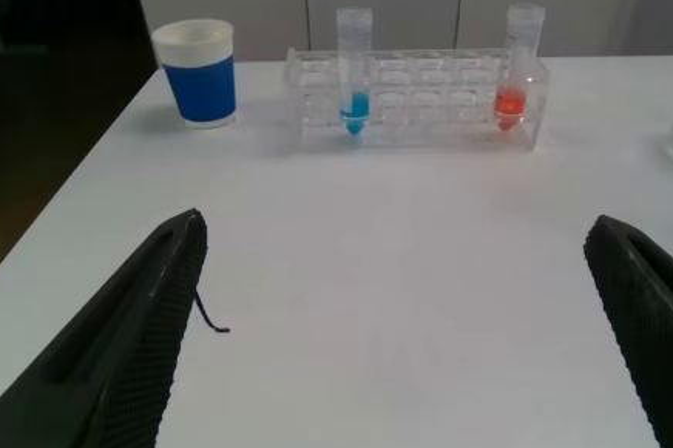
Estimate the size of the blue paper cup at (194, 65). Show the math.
Physical size ≈ 10.7 cm
Edges: (192, 21), (197, 127)
Apparent size = √((197 - 192)² + (127 - 21)²) = 106 px
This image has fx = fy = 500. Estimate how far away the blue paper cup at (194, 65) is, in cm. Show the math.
Depth = focal length · physical size / apparent size = 500 · 10.7 / 106 = 50.5 cm
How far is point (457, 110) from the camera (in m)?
0.464
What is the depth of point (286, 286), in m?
0.347
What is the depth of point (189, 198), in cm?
42.7
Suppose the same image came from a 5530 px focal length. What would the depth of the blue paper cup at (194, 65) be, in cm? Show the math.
Depth = focal length · physical size / apparent size = 5530 · 10.7 / 106 = 558.2 cm
